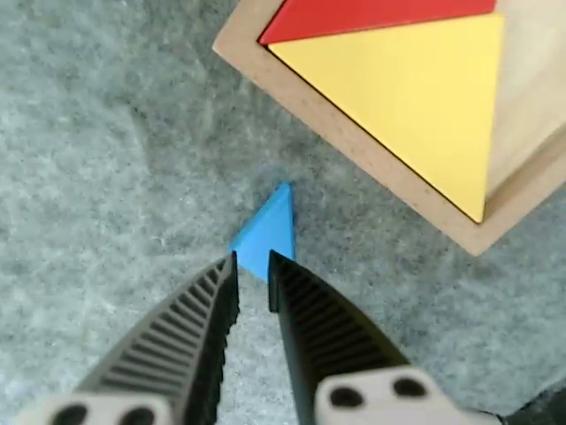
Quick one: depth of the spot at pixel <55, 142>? approx. 13.9 cm
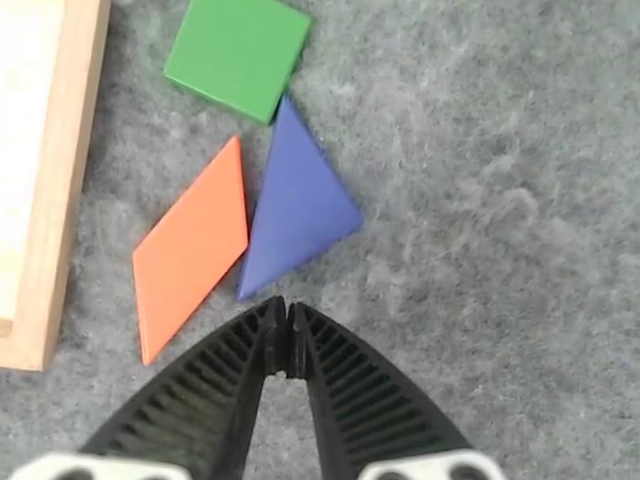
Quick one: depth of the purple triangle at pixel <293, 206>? approx. 15.5 cm
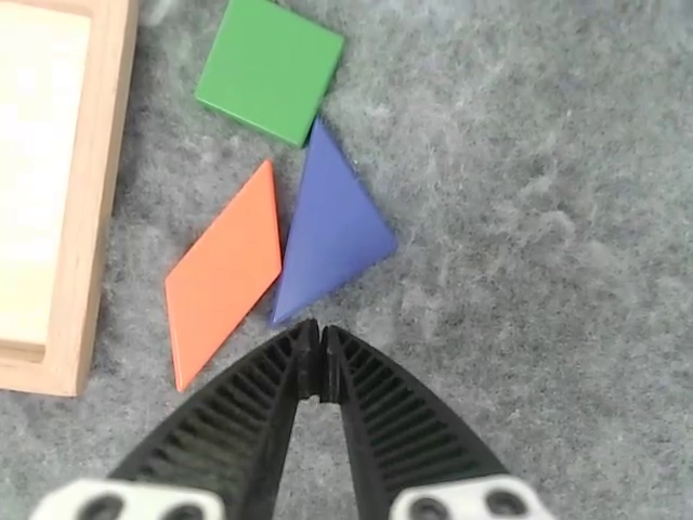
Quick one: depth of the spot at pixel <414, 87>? approx. 16.2 cm
